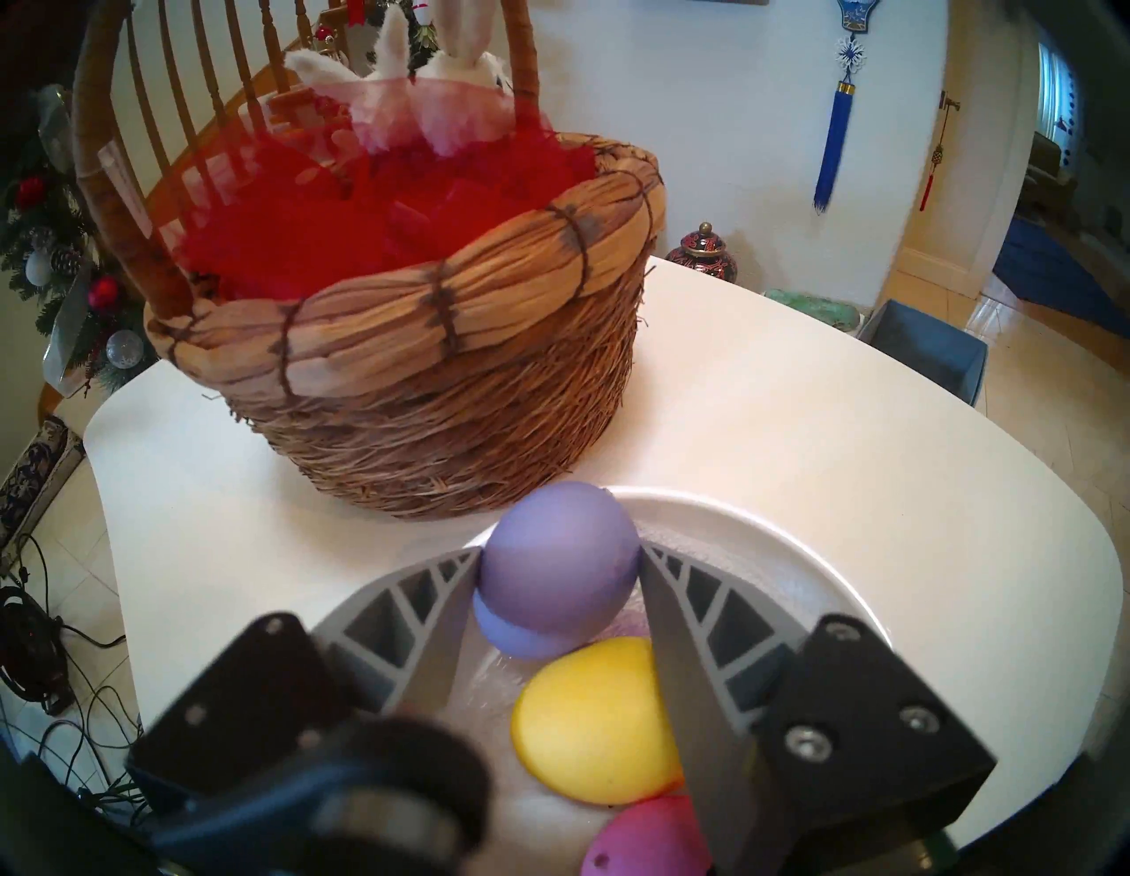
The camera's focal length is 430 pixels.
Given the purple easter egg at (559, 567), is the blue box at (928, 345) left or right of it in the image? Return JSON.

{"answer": "right"}

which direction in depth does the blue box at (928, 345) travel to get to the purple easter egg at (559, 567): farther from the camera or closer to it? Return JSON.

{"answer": "closer"}

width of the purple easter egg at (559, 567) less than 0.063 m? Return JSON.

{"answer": true}

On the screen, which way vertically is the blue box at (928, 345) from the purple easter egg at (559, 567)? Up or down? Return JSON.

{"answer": "up"}

